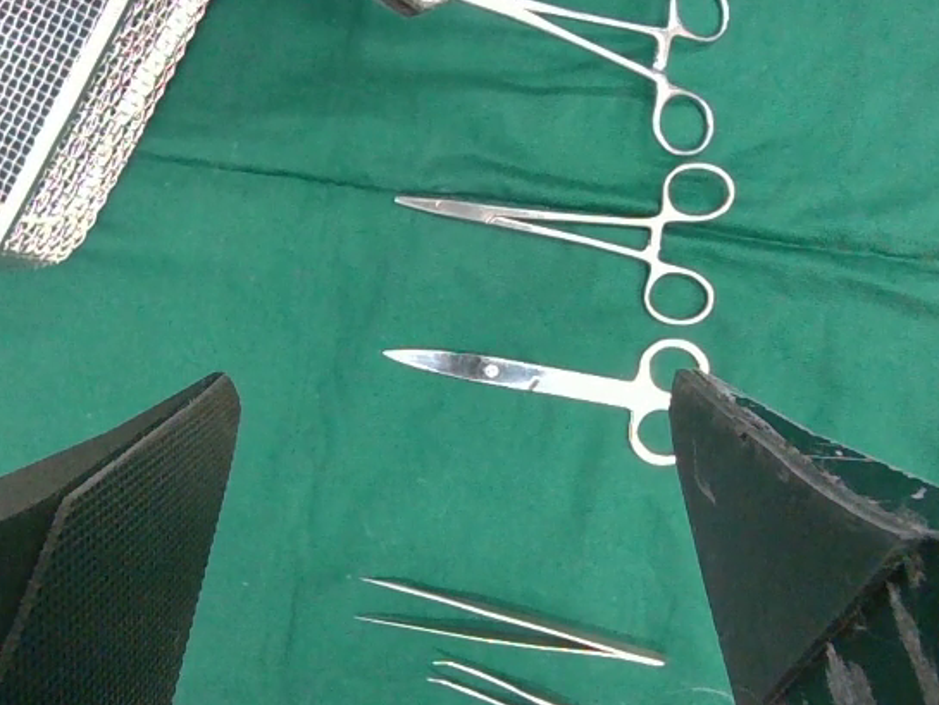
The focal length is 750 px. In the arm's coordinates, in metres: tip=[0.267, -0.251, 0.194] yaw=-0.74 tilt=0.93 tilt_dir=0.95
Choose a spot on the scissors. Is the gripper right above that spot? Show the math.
Scissors: pixel (503, 216)
Spot straight below the gripper: (514, 358)
Error right in the image: about -0.004 m
Error up in the image: about 0.061 m
Image right, in the arm's axes = (cos(yaw), sin(yaw)) = (cos(-0.74), sin(-0.74)) = (0.738, -0.674)
Image up, in the arm's axes = (-sin(yaw), cos(yaw)) = (0.674, 0.738)
Move = error right * image right + error up * image up = -0.004 * (0.738, -0.674) + 0.061 * (0.674, 0.738) = (0.038, 0.048) m
New position = tip + move = (0.267, -0.251) + (0.038, 0.048) = (0.305, -0.203) m
Length of the move = sqrt(0.038^2 + 0.048^2) = 0.061 m
Lined up (within 0.02 m)? 0.061 >= 0.02, so no
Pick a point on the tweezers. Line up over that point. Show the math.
Tweezers: pixel (555, 638)
Spot straight below the gripper: (514, 358)
Error right in the image: about 0.018 m
Error up in the image: about -0.119 m
Image right, in the arm's axes = (cos(yaw), sin(yaw)) = (cos(-0.74), sin(-0.74)) = (0.738, -0.674)
Image up, in the arm's axes = (-sin(yaw), cos(yaw)) = (0.674, 0.738)
Move = error right * image right + error up * image up = 0.018 * (0.738, -0.674) + (-0.119) * (0.674, 0.738) = (-0.067, -0.100) m
New position = tip + move = (0.267, -0.251) + (-0.067, -0.100) = (0.200, -0.351) m
Length of the move = sqrt((-0.067)^2 + (-0.100)^2) = 0.120 m
Lined up already (within 0.02 m)? 0.120 >= 0.02, so no
